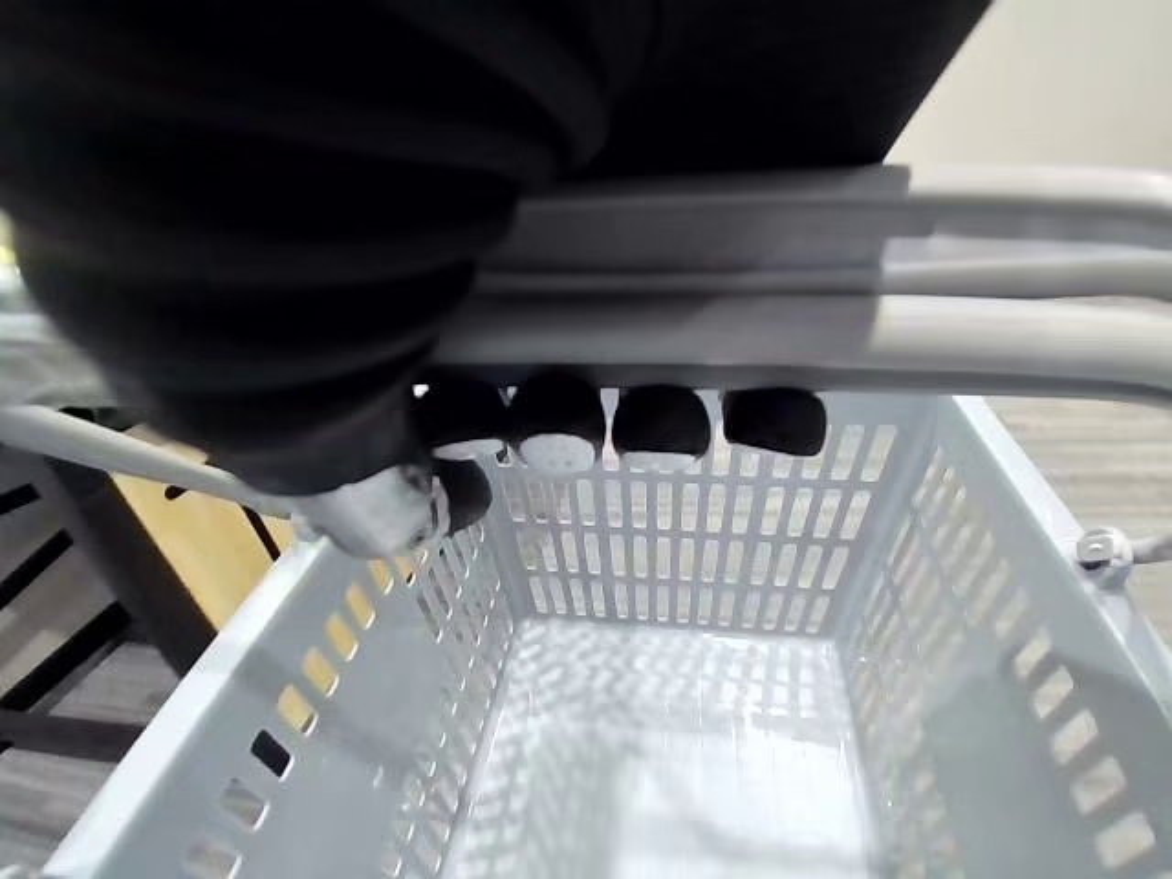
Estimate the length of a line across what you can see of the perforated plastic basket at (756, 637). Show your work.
Actual size ≈ 27.0 cm
Edge pixels: (218, 637), (1152, 637)
Apparent size = 1152 − 218 = 934 px
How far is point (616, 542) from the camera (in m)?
0.35
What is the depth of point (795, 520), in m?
0.31
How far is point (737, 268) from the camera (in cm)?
7.0
